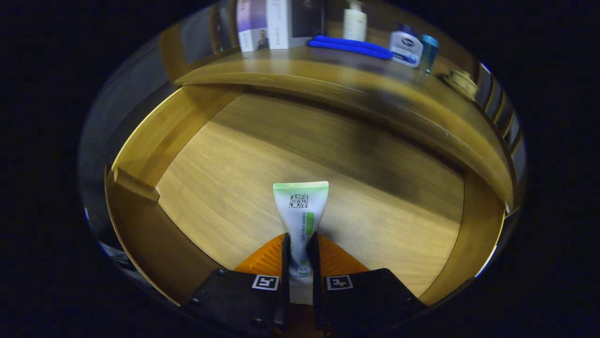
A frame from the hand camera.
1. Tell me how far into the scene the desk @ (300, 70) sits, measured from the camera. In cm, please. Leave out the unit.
10.0
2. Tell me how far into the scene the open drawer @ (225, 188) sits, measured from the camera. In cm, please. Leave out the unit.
17.5
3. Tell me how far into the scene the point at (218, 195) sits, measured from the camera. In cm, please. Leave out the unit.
17.1
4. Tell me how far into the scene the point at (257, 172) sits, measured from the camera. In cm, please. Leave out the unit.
18.5
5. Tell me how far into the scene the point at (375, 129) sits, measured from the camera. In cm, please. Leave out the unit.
22.3
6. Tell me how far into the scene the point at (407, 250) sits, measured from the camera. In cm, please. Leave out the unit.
13.7
